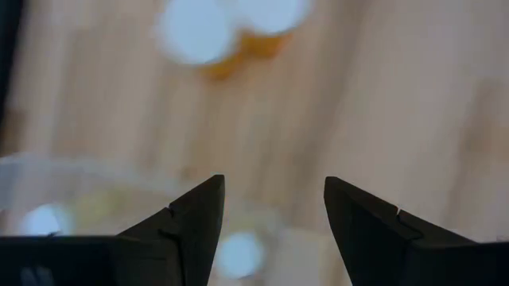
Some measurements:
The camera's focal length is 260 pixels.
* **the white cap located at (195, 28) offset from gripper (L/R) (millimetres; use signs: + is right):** -45
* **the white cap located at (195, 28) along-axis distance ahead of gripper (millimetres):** 65
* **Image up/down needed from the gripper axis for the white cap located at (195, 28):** up
